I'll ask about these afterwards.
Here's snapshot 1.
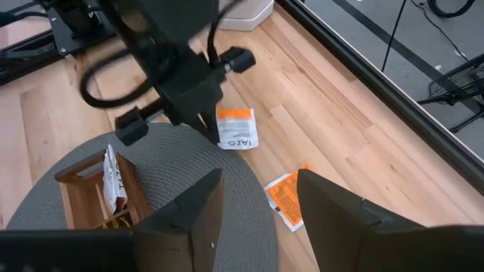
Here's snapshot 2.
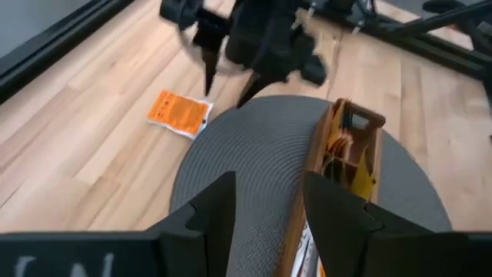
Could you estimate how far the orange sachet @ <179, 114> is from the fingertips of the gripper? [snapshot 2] 259 millimeters
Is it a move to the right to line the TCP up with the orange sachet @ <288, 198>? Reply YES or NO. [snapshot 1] YES
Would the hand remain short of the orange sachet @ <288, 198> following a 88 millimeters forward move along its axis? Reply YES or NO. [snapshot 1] YES
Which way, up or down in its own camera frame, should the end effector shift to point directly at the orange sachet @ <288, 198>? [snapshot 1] down
